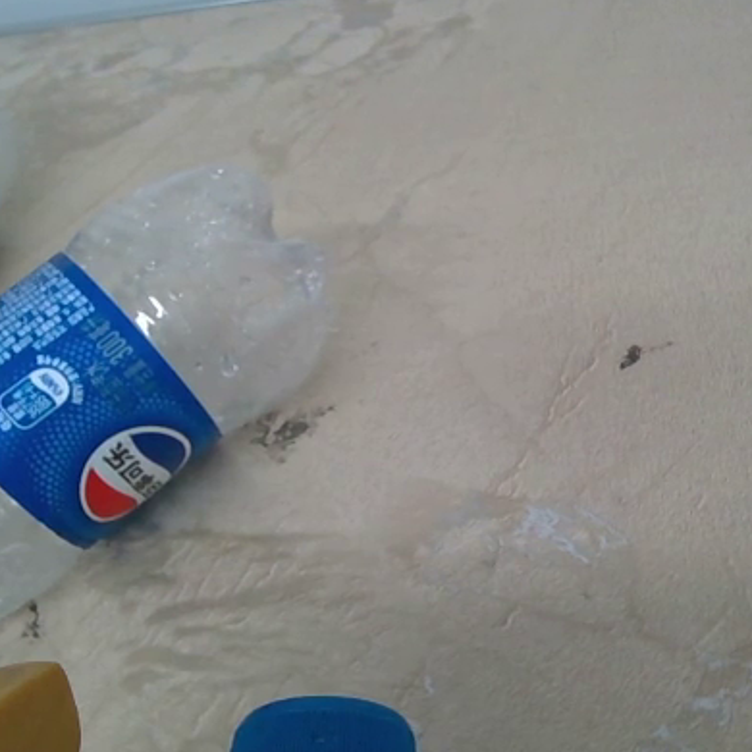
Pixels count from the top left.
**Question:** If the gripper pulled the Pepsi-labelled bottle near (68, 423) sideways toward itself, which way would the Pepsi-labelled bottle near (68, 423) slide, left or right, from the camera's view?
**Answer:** right

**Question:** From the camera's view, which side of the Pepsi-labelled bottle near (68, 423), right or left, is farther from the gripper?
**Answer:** left

